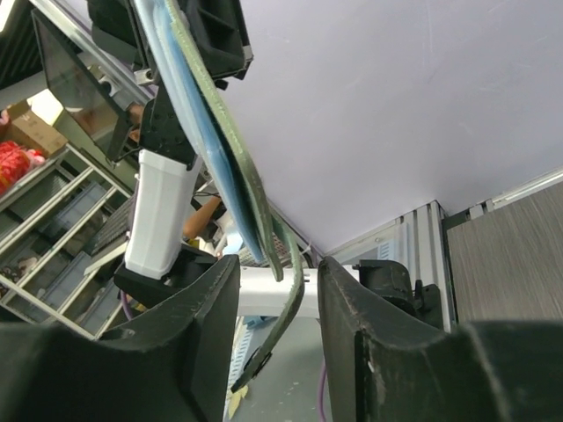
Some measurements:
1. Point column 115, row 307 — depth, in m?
3.570 meters
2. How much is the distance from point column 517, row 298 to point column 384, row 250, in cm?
28.2 centimeters
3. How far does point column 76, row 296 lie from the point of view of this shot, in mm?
3395 millimeters
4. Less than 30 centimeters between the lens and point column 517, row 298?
no
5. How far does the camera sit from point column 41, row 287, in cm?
333.5 centimeters
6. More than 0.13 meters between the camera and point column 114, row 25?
yes
